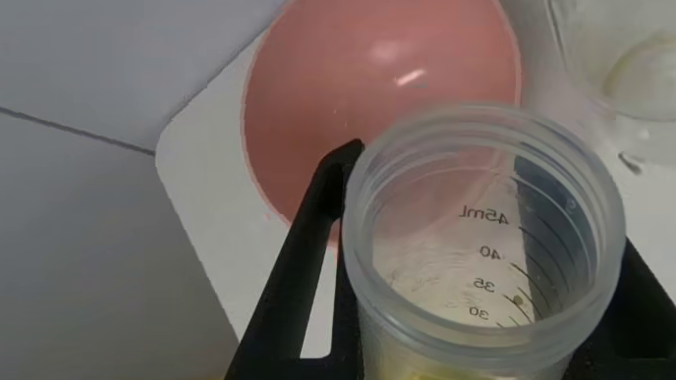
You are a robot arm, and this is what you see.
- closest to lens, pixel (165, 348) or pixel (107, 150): Pixel (107, 150).
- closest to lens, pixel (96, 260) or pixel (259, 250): Pixel (259, 250).
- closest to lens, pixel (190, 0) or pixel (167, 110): Pixel (190, 0).
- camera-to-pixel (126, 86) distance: 41 centimetres.
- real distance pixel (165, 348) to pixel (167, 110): 46 centimetres.
